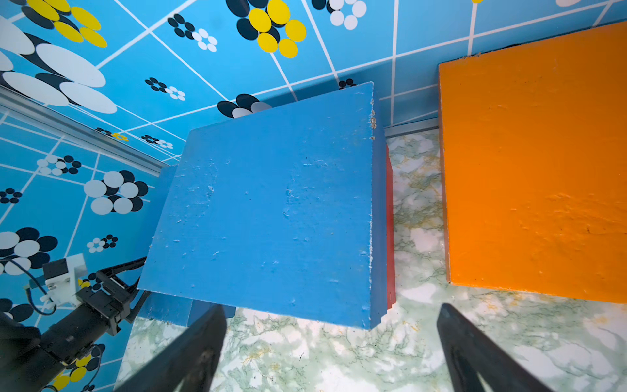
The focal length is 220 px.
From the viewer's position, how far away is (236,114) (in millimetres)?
513

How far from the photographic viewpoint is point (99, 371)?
1.820ft

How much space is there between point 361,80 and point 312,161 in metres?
0.243

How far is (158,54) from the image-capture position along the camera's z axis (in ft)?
1.276

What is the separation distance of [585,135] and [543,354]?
0.274 meters

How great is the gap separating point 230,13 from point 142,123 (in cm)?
40.4

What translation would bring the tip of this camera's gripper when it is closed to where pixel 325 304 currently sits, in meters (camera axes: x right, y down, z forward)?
(-0.001, 0.045, 0.104)

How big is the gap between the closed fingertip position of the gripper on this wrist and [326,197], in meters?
0.149

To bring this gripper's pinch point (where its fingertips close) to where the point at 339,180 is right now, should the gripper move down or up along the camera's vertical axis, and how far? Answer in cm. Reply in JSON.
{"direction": "up", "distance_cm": 6.2}

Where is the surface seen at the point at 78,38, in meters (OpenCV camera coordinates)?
(-0.417, -0.241, 0.369)

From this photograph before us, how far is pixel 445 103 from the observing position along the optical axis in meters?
0.349

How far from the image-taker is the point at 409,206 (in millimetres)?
430

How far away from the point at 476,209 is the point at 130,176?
34.80 inches

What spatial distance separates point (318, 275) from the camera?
0.212 m

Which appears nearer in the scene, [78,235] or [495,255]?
[495,255]

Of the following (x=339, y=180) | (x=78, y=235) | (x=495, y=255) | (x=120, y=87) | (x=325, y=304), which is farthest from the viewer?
(x=78, y=235)

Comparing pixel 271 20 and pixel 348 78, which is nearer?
pixel 271 20

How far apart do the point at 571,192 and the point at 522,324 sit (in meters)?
0.188

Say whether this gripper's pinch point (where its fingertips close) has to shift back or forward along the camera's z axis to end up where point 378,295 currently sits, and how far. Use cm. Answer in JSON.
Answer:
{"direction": "forward", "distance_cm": 12.0}

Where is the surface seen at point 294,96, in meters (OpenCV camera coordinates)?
(-0.065, -0.188, 0.459)

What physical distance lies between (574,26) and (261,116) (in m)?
0.476

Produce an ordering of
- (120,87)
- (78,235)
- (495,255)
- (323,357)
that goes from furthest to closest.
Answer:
(78,235) > (120,87) > (323,357) > (495,255)

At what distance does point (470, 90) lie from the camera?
34.1cm

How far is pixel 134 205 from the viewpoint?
0.677 metres

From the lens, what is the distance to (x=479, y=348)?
6.7cm

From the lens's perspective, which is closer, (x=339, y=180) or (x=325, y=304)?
(x=325, y=304)

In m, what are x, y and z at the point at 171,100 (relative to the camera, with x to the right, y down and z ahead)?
(-0.339, -0.189, 0.482)
